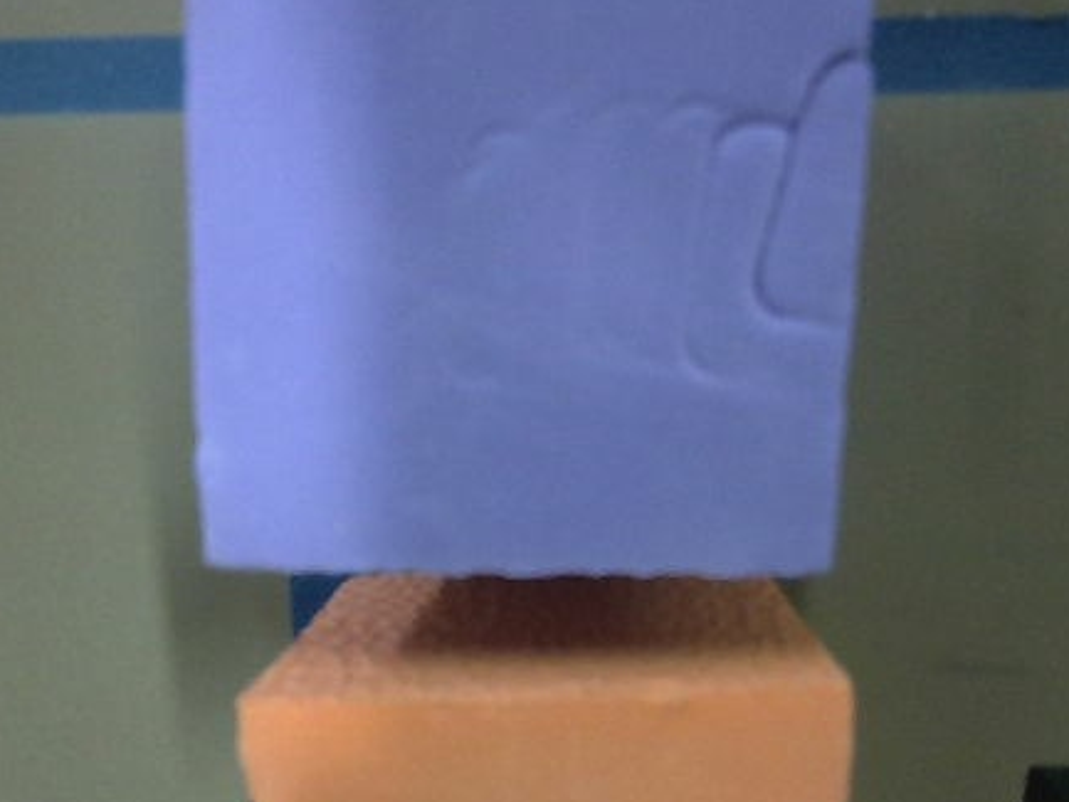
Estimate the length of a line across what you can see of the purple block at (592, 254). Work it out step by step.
Physical size ≈ 5.7 cm
Edge pixels: (193, 254), (855, 254)
Size in pixels = 855 - 193 = 662 px
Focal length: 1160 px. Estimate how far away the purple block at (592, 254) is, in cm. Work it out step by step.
Distance from the camera = focal length * physical size / size in pixels = 1160 * 5.7 / 662 = 10.0 cm
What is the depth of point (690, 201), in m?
0.10
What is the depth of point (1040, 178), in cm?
15.6
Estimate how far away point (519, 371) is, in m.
0.10
